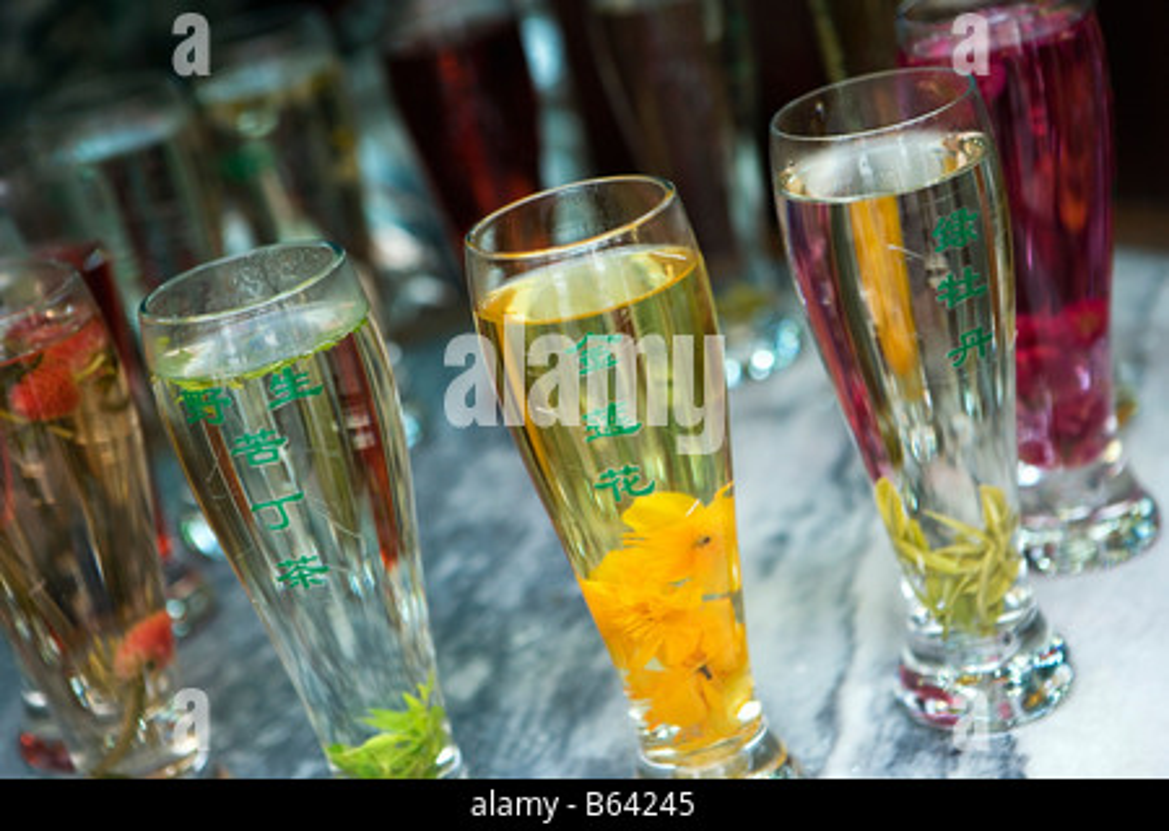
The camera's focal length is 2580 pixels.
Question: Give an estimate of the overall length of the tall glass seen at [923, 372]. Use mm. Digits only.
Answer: 174

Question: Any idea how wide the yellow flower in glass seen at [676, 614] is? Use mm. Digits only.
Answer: 36

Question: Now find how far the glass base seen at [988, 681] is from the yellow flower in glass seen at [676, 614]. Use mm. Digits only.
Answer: 94

